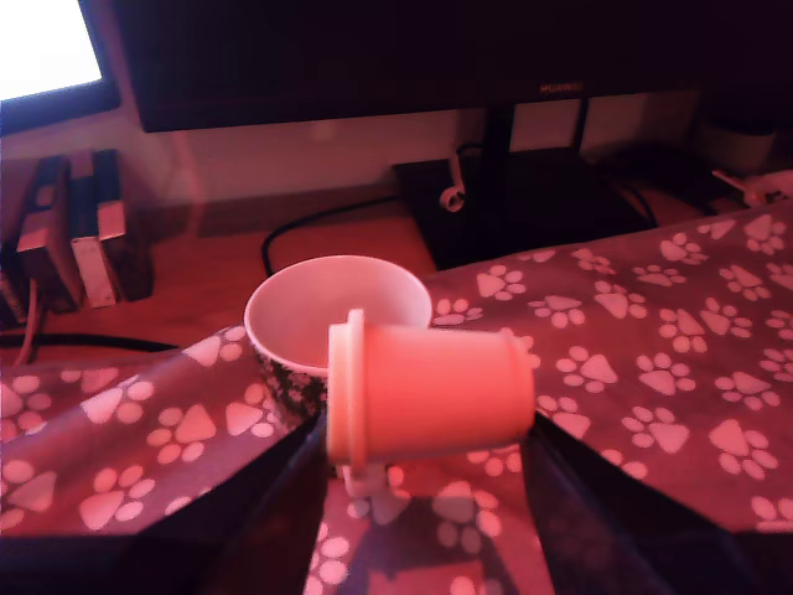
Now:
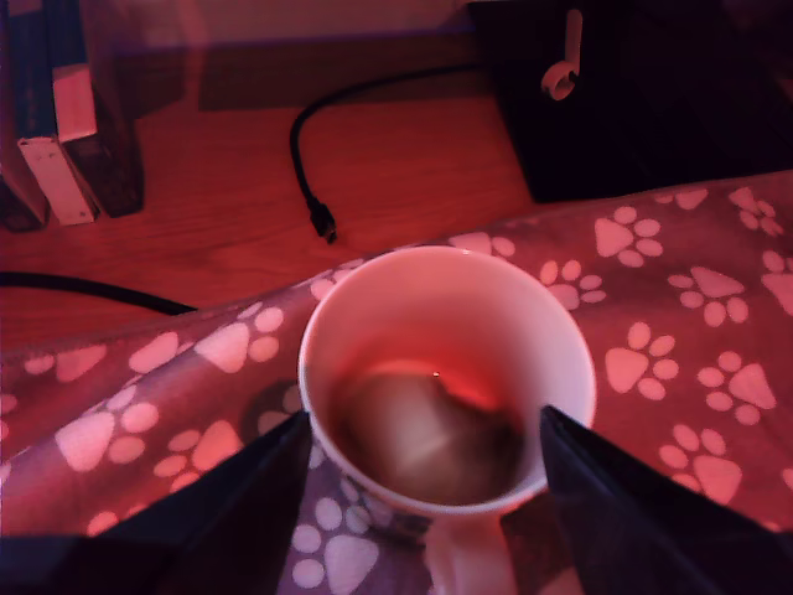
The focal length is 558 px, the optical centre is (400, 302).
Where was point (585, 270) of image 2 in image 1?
[470, 305]
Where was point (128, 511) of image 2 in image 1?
[127, 470]
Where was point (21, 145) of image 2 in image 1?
[73, 243]
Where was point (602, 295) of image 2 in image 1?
[480, 315]
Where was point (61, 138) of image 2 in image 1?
[100, 237]
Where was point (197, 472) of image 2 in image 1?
[179, 445]
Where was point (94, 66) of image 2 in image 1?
[125, 203]
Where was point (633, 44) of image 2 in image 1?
[509, 178]
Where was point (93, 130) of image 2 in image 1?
[123, 233]
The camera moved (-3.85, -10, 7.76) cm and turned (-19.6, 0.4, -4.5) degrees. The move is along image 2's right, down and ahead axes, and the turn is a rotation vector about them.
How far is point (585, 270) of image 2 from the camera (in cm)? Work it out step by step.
Match in image 1: (470, 305)
Lens distortion: small
With the camera's turn undone = (470, 305) rotated by (19.6, -0.4, 4.5) degrees = (477, 113)
Parallax in y = 113 - 270 = -157 px
Pixels from centre = 113 - 302 = -189 px
Depth = (focal length * move down - pixels from centre * move ahead) / parallax = (558 * (-10) - (-189) * 7.76) / (-157) = (-5580 - (-1466.64)) / (-157) = -4113.36 / (-157) = 26.2 cm
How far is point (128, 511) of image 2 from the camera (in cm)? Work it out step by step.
Match in image 1: (127, 470)
Lens distortion: small
With the camera's turn undone = (127, 470) rotated by (19.6, -0.4, 4.5) degrees = (127, 254)
Parallax in y = 254 - 511 = -257 px
Pixels from centre = 254 - 302 = -48 px
Depth = (focal length * move down - pixels from centre * move ahead) / parallax = (558 * (-10) - (-48) * 7.76) / (-257) = (-5580 - (-372.48)) / (-257) = -5207.52 / (-257) = 20.3 cm
